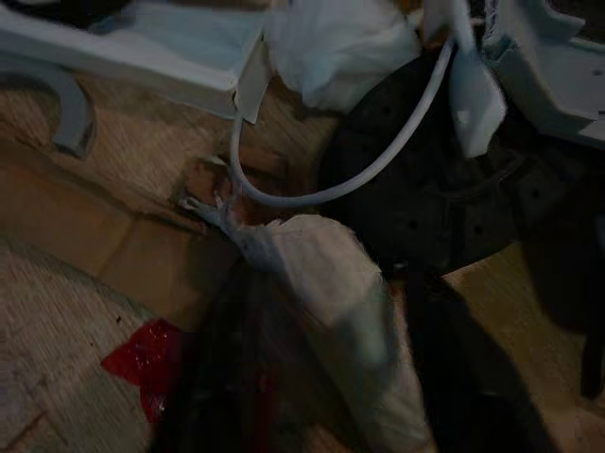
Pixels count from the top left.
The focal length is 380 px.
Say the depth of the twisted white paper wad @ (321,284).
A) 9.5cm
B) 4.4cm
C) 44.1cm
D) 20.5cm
A) 9.5cm
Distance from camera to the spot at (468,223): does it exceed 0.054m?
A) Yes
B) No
A) Yes
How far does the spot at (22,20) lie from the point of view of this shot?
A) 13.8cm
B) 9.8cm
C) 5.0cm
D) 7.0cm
A) 13.8cm
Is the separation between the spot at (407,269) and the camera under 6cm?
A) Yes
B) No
B) No
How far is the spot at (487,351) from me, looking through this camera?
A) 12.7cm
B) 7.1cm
B) 7.1cm
